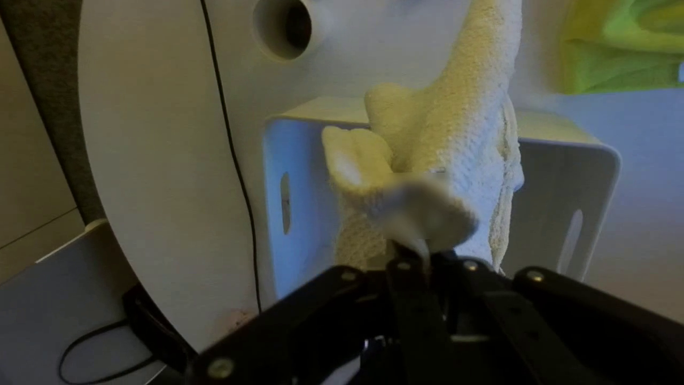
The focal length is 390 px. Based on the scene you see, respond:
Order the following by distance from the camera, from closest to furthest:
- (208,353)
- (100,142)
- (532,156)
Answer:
1. (208,353)
2. (532,156)
3. (100,142)

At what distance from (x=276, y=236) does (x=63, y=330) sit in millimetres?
740

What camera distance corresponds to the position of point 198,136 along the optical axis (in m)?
0.70

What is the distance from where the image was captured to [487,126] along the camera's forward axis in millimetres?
152

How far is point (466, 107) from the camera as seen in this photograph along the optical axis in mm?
152

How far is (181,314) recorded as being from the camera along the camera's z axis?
94.1 centimetres

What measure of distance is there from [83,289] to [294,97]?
763 millimetres

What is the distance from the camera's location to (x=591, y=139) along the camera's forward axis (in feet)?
1.27

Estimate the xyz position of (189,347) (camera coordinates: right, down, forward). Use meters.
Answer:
(-0.405, 0.399, 1.026)

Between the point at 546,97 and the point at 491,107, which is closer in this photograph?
the point at 491,107

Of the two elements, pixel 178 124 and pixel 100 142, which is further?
pixel 100 142

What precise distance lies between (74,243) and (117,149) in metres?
0.33

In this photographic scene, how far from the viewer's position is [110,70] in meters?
0.68

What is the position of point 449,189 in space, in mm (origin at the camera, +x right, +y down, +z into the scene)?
(36, -2, 134)

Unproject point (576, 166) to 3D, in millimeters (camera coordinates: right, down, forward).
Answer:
(285, -35, 483)

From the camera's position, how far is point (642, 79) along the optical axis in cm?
46.6

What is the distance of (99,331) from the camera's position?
1000mm

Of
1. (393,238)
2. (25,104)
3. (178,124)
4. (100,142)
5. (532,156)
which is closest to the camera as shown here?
(393,238)

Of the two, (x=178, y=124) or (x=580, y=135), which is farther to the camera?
(x=178, y=124)

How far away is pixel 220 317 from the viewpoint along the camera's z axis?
906 mm

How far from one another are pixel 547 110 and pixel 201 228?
64.8cm

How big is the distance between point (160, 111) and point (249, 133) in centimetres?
17.3

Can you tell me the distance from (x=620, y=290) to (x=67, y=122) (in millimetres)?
1945
